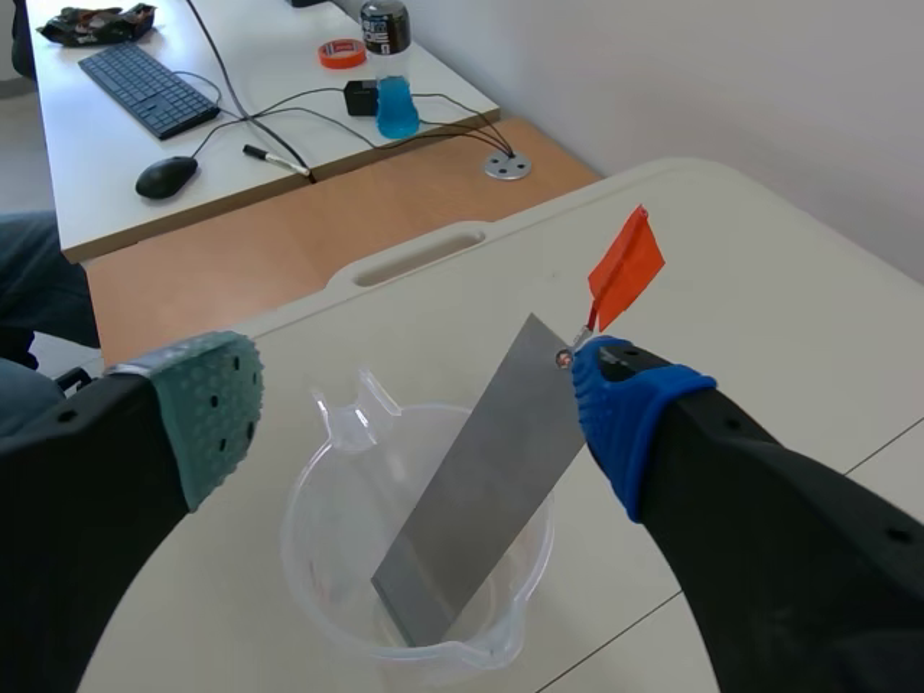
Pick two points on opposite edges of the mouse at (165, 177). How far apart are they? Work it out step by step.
True size ≈ 9.6 cm
Edge pixels: (137, 192), (196, 163)
Apparent size = √((196 − 137)² + (192 − 163)²) = 66 px
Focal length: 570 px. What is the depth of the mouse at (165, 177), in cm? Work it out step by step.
Distance = focal length × true size / apparent size = 570 × 9.6 / 66 = 82.9 cm
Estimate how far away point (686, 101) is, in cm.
64.9
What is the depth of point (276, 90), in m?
1.024
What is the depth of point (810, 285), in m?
0.375
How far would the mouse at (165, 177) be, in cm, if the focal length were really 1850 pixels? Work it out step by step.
Distance = focal length × true size / apparent size = 1850 × 9.6 / 66 = 269.1 cm
